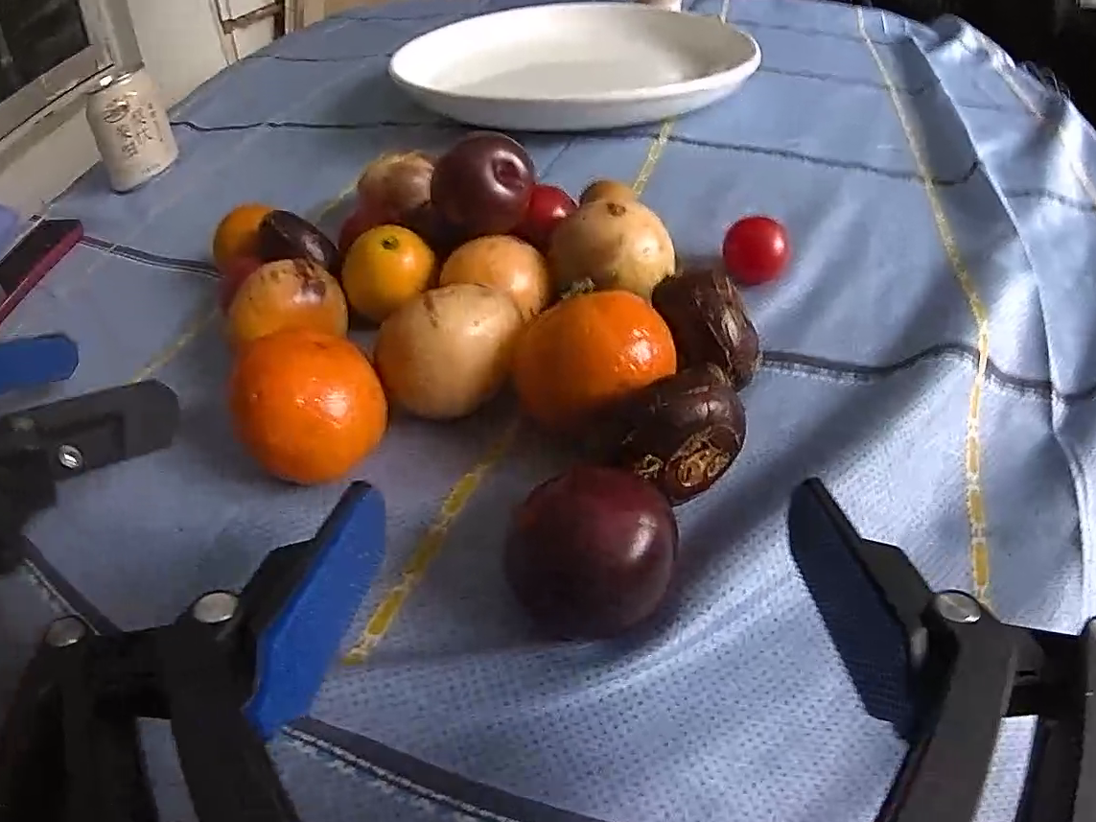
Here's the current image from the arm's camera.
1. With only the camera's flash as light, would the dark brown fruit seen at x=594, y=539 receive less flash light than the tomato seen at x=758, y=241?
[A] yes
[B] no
B
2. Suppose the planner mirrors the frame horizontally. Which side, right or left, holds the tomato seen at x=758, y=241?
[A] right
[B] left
B
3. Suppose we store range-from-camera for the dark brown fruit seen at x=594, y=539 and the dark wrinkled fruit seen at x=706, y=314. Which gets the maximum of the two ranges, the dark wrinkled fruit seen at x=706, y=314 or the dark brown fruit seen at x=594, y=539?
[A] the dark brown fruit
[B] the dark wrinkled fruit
B
